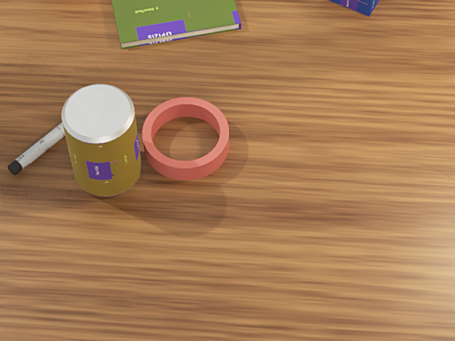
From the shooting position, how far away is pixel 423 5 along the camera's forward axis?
1.35m

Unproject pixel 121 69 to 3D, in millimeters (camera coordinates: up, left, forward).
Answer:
(118, 123, 1294)

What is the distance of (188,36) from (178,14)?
0.03 meters

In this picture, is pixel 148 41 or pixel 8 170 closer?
pixel 8 170

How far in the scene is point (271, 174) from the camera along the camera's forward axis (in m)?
1.22

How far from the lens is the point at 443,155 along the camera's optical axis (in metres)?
1.23

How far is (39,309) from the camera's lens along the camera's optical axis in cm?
112.8

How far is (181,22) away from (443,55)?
31.1cm

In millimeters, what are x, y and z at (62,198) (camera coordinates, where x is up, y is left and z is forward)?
(-30, 177, 1199)

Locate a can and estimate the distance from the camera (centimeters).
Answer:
(102, 139), 110.9 centimeters

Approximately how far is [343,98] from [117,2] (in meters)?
0.30

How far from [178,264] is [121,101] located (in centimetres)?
17.9

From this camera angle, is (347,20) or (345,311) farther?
(347,20)

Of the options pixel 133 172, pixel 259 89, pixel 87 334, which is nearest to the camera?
pixel 87 334

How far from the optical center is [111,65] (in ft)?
4.26

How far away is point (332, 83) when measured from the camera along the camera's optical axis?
4.206 feet

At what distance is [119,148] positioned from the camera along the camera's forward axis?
1.13 meters

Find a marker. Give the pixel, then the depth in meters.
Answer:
(37, 150), 1.218 meters

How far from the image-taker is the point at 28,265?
1155mm
